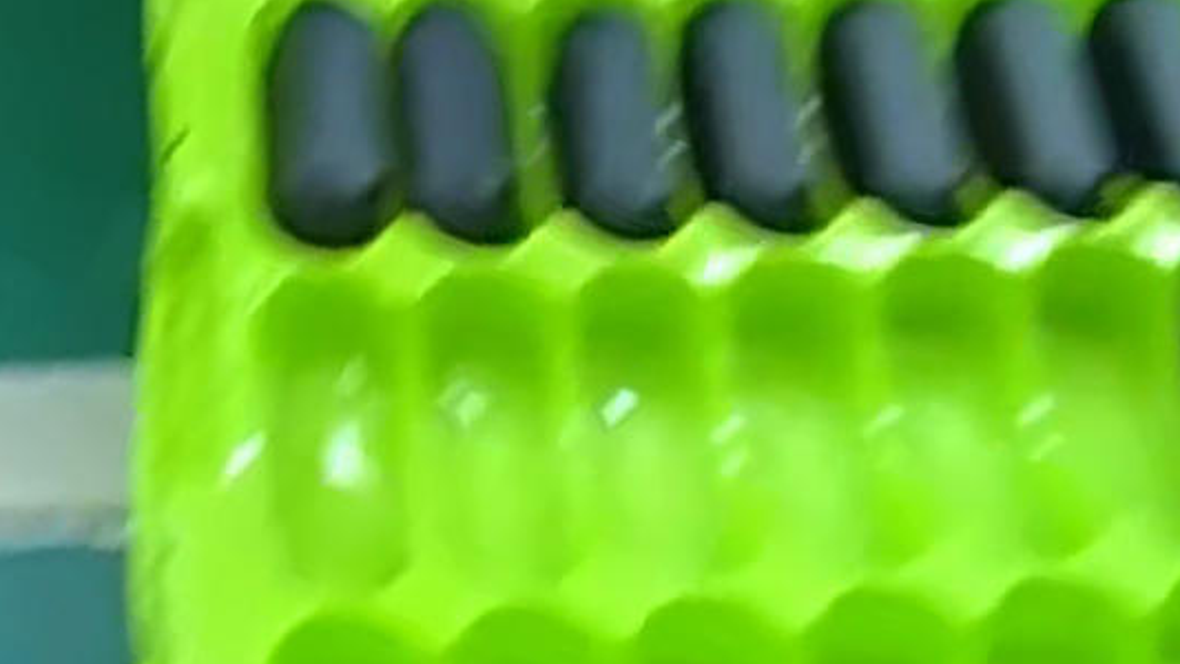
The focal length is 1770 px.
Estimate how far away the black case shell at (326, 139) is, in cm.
36.7
